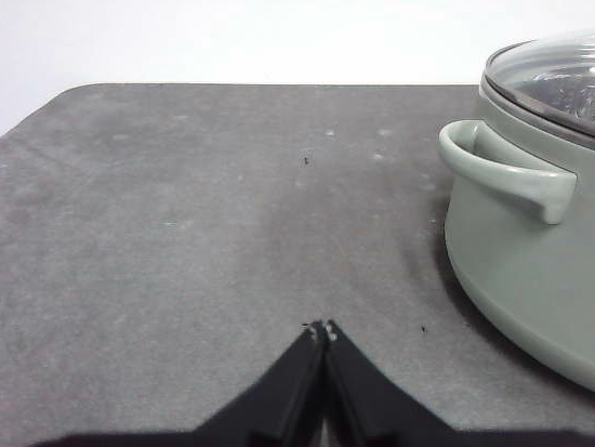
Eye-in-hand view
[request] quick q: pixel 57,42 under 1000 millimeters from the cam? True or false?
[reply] True
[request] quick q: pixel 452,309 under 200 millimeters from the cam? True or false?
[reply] False
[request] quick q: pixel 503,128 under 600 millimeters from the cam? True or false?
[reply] True
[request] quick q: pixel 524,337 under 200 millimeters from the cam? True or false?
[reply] False
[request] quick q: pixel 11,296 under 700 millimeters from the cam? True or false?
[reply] True
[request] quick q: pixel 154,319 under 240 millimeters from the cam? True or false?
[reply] False
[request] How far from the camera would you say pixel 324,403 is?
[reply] I'd estimate 115 millimeters.
